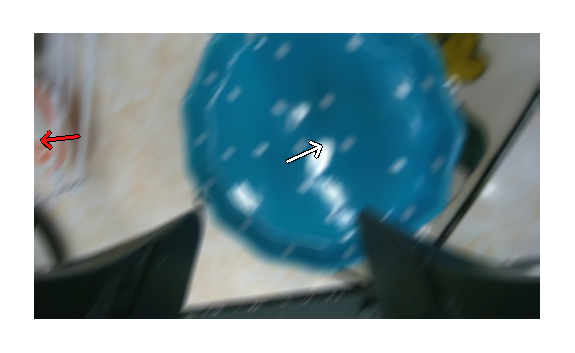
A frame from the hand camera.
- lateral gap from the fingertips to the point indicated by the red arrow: left by 24.6 cm
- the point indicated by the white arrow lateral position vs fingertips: right by 2.9 cm
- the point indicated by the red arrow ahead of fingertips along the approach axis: 11.8 cm
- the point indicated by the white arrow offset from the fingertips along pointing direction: 6.1 cm
